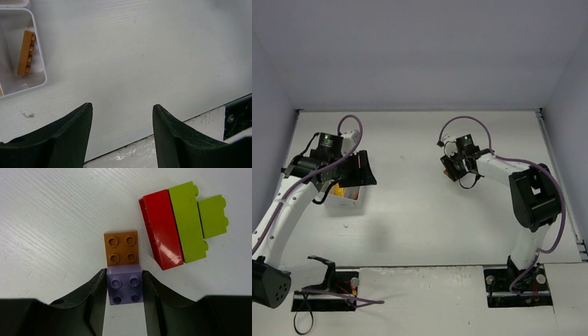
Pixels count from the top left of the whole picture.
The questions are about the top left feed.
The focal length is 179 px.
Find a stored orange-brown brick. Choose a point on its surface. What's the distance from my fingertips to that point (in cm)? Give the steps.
Where the fingertips would meet: pixel (121, 107), depth ≈ 14.9 cm
Stored orange-brown brick: pixel (25, 53), depth ≈ 24.5 cm
Ahead = object depth - fingertip depth = 24.5 - 14.9 = 9.6 cm
Right of the fingertips ≈ -13.6 cm
Down from the fingertips ≈ -6.3 cm
Total distance = √(ahead² + right² + down²) = √(9.6² + (-13.6)² + (-6.3)²) = 17.8 cm
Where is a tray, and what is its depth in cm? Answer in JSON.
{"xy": [39, 78], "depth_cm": 25.7}
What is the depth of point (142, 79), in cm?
37.4
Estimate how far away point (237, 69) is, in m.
0.48
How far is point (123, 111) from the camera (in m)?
0.38
